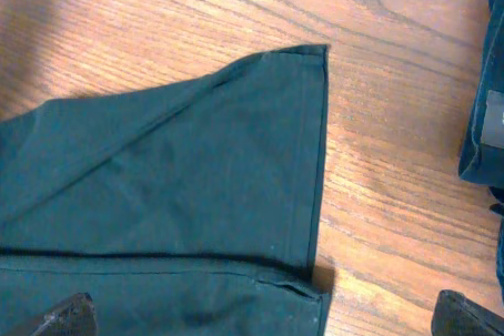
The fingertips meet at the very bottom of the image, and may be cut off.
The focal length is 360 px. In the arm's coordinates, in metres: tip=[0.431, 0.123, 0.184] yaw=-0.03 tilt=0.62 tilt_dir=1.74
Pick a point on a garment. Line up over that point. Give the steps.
Garment: at (139, 195)
Spot straight below the gripper: (294, 278)
Error right in the picture ≈ -0.132 m
Error up in the picture ≈ 0.066 m
Picture right, in the arm's axes = (cos(yaw), sin(yaw)) = (cos(-0.03), sin(-0.03)) = (1.000, -0.030)
Picture up, in the arm's axes = (-sin(yaw), cos(yaw)) = (0.030, 1.000)
Move = error right * picture right + error up * picture up = -0.132 * (1.000, -0.030) + 0.066 * (0.030, 1.000) = (-0.130, 0.070) m
Target = tip + move = (0.431, 0.123) + (-0.130, 0.070) = (0.301, 0.193) m
Distance to move = sqrt((-0.130)^2 + 0.070^2) = 0.148 m
Lined up to begin with (within 0.02 m)? 0.148 >= 0.02, so no
